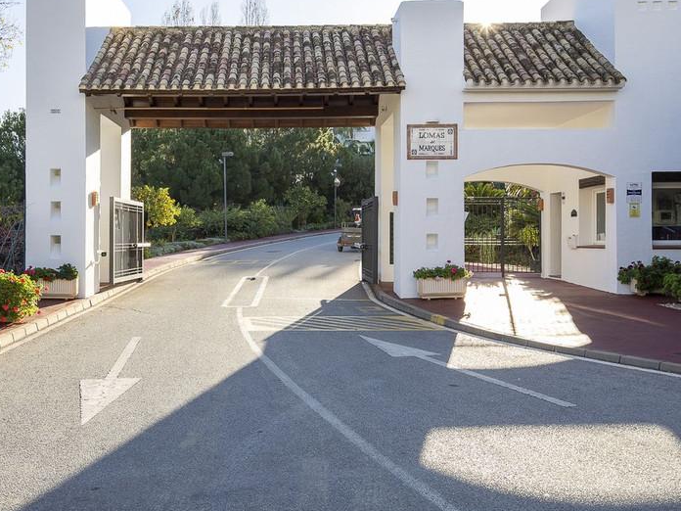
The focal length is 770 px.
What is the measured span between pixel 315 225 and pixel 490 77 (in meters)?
42.9

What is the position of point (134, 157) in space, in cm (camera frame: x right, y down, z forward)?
(-1368, -653, 5006)

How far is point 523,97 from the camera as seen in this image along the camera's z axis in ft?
62.9

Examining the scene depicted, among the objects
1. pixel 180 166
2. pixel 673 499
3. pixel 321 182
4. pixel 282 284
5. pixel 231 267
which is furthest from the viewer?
pixel 321 182

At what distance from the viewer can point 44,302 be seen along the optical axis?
1662 centimetres

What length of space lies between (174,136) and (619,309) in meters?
38.7

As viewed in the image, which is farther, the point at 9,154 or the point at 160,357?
the point at 9,154

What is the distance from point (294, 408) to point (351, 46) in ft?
46.1

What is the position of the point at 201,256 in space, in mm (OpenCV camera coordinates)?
(-6272, 67, 34391)

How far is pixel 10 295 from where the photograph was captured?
42.8ft

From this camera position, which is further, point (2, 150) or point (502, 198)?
point (2, 150)

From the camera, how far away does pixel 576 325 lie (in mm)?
14693

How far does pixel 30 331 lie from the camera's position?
13.2 m

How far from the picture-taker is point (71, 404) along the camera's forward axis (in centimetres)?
818

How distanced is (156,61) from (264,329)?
8.53 metres

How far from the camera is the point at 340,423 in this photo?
24.9 ft

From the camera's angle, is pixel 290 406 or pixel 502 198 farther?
pixel 502 198

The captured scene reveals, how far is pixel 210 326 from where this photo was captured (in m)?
14.3

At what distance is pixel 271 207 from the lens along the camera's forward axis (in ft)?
185

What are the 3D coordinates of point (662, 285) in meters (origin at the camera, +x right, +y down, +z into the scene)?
(7.39, 0.65, 19.01)

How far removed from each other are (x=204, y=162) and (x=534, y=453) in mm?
46023

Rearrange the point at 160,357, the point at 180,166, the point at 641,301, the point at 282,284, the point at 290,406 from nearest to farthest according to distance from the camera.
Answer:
the point at 290,406 < the point at 160,357 < the point at 641,301 < the point at 282,284 < the point at 180,166

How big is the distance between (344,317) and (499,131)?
6190 mm
